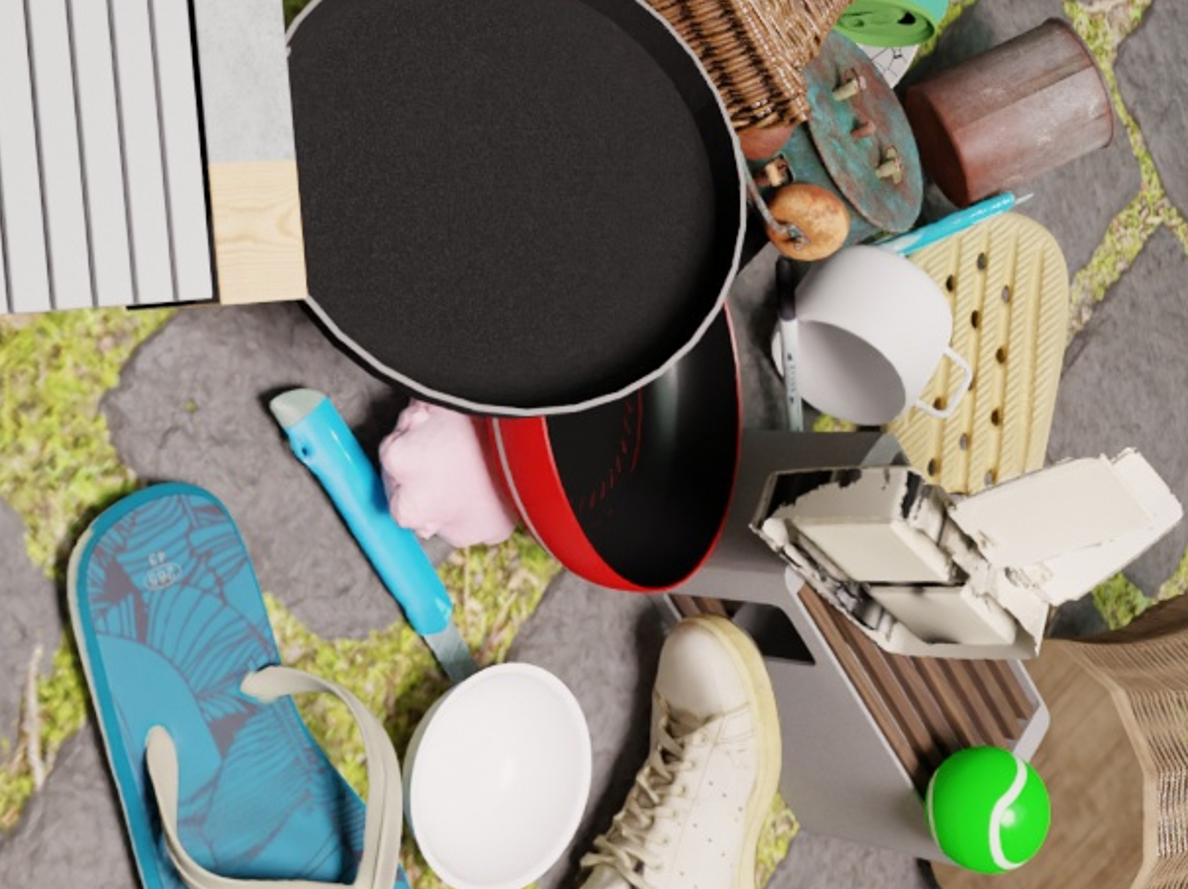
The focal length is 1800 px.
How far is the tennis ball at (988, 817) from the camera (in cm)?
95.3
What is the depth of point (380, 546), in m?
0.859
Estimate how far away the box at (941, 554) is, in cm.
87.1
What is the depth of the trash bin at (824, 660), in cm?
101.9
